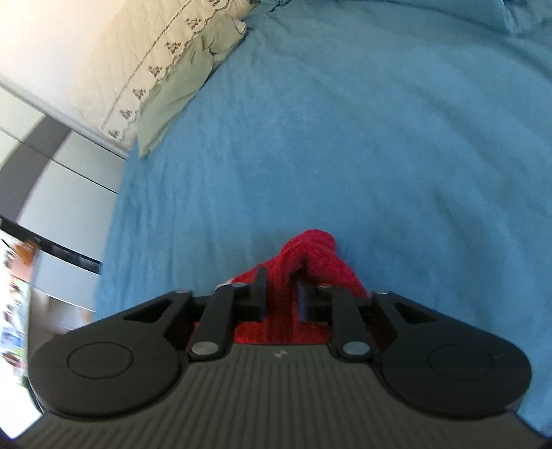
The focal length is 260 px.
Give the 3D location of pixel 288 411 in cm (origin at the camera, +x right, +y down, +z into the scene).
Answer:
(0.1, 3.8, 4.2)

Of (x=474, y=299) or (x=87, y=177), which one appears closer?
(x=474, y=299)

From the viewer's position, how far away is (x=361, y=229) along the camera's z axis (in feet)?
0.570

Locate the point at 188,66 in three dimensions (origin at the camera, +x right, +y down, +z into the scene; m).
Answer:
(-0.328, -0.549, 0.741)

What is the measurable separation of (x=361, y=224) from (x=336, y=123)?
4.34 inches

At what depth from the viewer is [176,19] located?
823 millimetres

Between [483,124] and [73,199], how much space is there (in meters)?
1.621

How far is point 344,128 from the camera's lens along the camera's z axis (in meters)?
0.220

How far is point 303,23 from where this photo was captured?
0.395 meters

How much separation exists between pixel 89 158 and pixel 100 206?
0.417 m

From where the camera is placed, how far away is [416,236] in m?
0.144

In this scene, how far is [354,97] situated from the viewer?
8.80 inches

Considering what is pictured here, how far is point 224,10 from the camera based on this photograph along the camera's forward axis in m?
0.837

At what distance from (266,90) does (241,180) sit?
167 millimetres

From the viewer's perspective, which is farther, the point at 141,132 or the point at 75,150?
the point at 75,150

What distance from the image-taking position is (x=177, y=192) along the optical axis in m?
0.454

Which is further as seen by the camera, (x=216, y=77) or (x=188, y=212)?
(x=216, y=77)

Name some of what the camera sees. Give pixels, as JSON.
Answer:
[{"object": "red knit", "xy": [311, 252]}]
